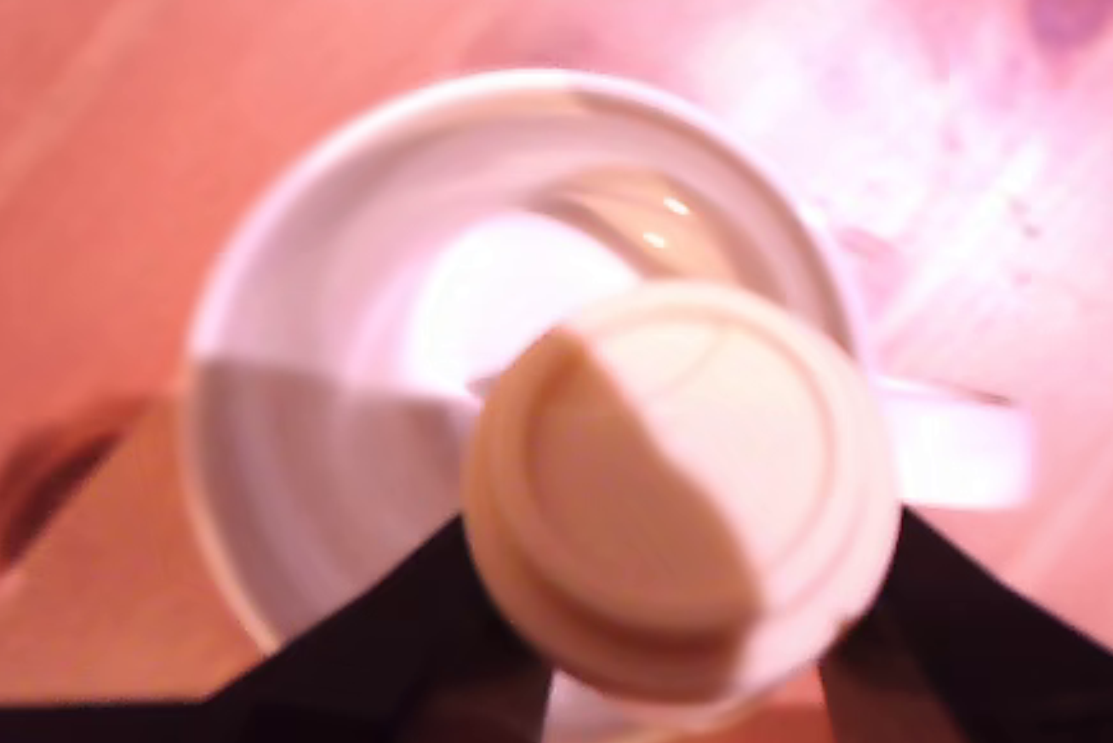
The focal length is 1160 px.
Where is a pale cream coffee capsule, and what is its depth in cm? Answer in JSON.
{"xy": [680, 481], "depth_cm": 8.2}
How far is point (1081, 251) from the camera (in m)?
0.213
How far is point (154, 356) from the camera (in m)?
0.213
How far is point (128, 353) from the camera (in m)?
0.213
